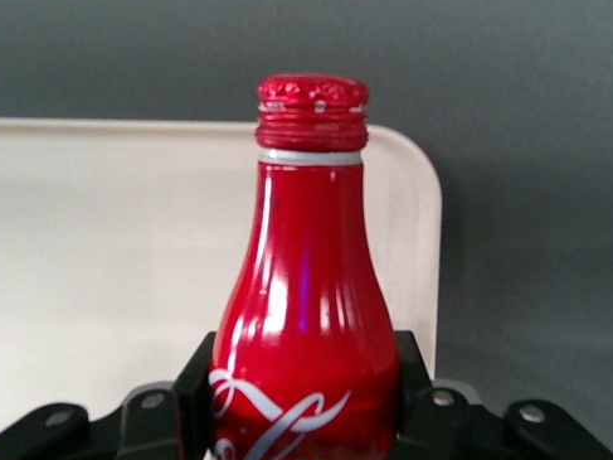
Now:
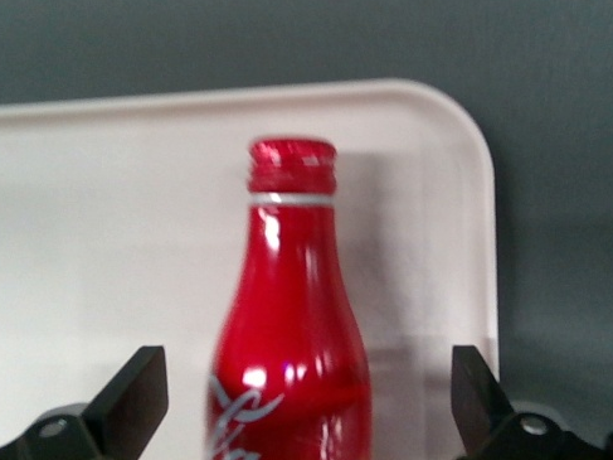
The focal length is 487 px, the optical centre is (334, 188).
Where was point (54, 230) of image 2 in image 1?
[85, 222]
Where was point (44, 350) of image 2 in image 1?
[70, 321]
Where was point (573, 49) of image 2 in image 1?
[510, 112]
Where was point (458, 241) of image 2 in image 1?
[412, 254]
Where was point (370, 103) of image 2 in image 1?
hidden
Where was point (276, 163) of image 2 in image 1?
moved
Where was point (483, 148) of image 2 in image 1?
[436, 183]
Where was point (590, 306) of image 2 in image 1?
[508, 310]
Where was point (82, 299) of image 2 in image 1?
[105, 280]
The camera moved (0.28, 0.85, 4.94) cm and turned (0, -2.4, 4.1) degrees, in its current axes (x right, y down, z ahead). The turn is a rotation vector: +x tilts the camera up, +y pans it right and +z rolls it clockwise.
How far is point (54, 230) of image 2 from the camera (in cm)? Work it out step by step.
Match in image 1: (85, 222)
Lens distortion: small
With the camera's turn undone = (85, 222) rotated by (0, 2.4, -4.1) degrees = (113, 238)
Parallax in x = 113 - 54 = 59 px
Pixels from centre = 113 - 334 = -221 px
Depth = (focal length × move right - pixels from centre × move ahead) / parallax = (487 × 0.28 - (-221) × 4.94) / 59 = (136.36 - (-1091.74)) / 59 = 1228.1 / 59 = 20.8 cm
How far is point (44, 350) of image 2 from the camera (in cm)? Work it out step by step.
Match in image 1: (70, 321)
Lens distortion: small
With the camera's turn undone = (70, 321) rotated by (0, 2.4, -4.1) degrees = (106, 336)
Parallax in x = 106 - 44 = 62 px
Pixels from centre = 106 - 334 = -228 px
Depth = (focal length × move right - pixels from centre × move ahead) / parallax = (487 × 0.28 - (-228) × 4.94) / 62 = (136.36 - (-1126.32)) / 62 = 1262.68 / 62 = 20.4 cm
